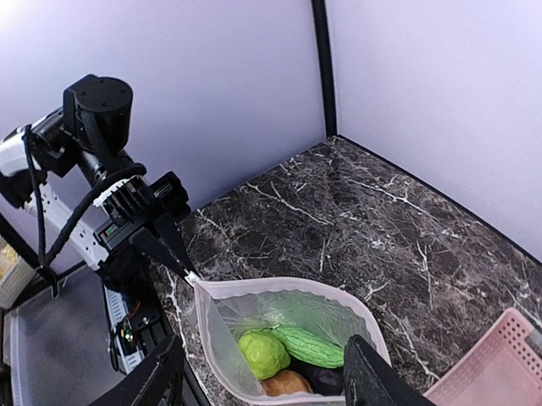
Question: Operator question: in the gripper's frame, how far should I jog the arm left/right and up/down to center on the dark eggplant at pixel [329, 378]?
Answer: The alignment correction needed for the dark eggplant at pixel [329, 378] in the gripper's frame is 3.9 in right and 12.3 in down.

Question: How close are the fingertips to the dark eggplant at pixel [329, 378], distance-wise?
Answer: The gap between the jaw tips and the dark eggplant at pixel [329, 378] is about 14.4 in.

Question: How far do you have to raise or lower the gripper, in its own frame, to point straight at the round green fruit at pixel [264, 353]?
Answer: The TCP, moving up or down in the gripper frame to center on the round green fruit at pixel [264, 353], needs to go 9.6 in down.

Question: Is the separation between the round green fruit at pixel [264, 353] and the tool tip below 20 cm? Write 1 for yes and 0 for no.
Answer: 0

